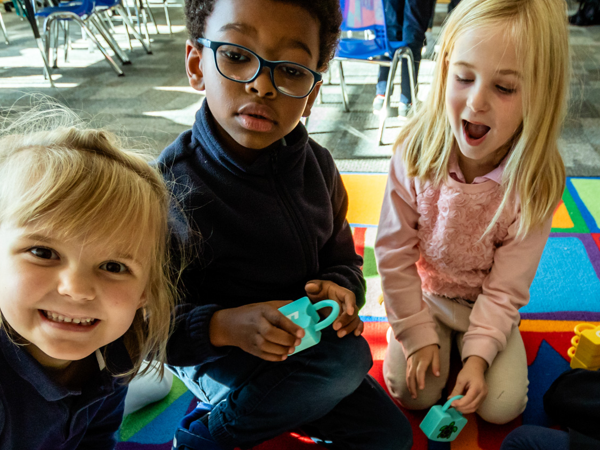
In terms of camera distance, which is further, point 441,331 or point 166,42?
point 166,42

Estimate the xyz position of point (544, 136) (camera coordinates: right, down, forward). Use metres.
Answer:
(0.45, -0.16, 0.98)

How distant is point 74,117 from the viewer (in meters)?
0.81

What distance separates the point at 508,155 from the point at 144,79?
2.93 m

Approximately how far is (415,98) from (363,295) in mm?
1378

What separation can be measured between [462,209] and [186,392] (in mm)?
692

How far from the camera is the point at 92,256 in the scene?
658 mm

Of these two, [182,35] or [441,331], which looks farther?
[182,35]

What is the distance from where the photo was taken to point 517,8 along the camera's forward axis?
0.94 meters

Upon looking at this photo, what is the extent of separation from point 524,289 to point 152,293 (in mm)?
711

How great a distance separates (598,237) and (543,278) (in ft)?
1.00

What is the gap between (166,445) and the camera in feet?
3.50

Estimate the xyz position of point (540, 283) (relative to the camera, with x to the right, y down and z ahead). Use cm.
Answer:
(66, 16, 144)

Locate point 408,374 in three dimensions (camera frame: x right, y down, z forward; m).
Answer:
(0.21, 0.29, 1.06)

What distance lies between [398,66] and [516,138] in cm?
145

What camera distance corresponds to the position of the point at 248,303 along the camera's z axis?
973 millimetres

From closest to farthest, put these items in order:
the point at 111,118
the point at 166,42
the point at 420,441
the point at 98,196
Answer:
1. the point at 98,196
2. the point at 420,441
3. the point at 111,118
4. the point at 166,42

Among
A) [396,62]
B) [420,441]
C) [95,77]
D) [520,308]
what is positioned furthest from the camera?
[95,77]

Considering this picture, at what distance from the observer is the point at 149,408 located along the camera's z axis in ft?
3.82

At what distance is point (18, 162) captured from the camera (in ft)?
2.22

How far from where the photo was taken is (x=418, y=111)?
1139 mm

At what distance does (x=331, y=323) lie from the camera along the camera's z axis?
900 mm

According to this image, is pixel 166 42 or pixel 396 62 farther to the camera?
pixel 166 42
